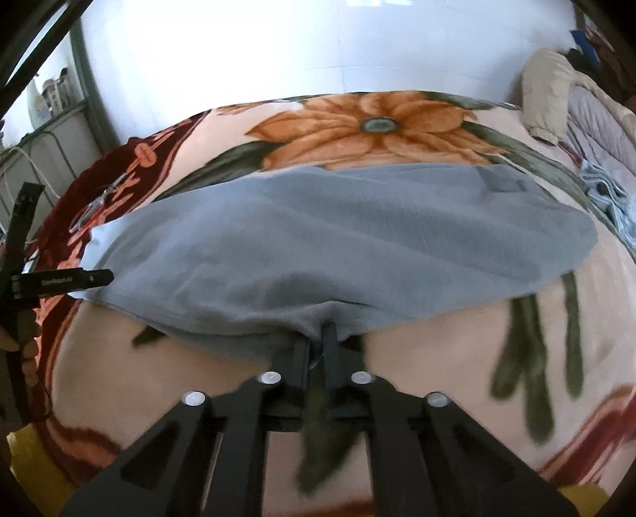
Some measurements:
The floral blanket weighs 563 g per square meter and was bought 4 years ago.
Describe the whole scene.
A gray-blue piece of fabric is spread over a blanket with a large floral pattern, and a black gripper reaches in from the bottom. Another black gripper with a hand near it is at the left edge. Behind the blanket is a shiny pale surface, with more fabric piled at the upper right.

How far into the scene is the bed located at (457, 346), counting from the camera? Answer in a sentence.
The bed located at (457, 346) sits about 12.8 cm away.

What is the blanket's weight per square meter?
The blanket weighs 563 g per square meter.

What's the depth of the spot located at (338, 235) in this frame? Tell me briefly.
About 17.5 cm from the camera.

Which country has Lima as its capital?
Lima is the capital of Peru.

how far between the spot located at (338, 235) and the bed located at (457, 346)
Answer in a sentence.
That's roughly 11.2 cm.

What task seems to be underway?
Someone seems to be folding or handling a piece of cloth with hand-held grippers.

What depth does the camera see the point at (193, 292) at? Tell me briefly.
16.3 cm, roughly.

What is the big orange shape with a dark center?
It is a flower printed on the blanket.

